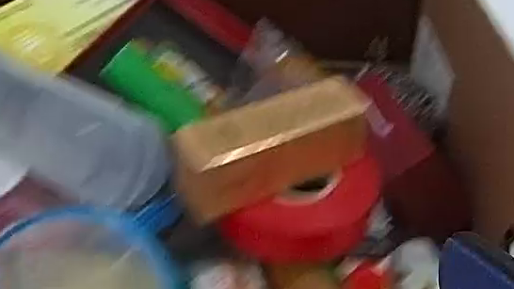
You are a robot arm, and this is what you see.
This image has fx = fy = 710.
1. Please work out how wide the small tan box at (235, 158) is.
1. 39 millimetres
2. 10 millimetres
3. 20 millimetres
1
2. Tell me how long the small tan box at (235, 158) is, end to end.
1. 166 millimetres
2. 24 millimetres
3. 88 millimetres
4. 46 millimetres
3
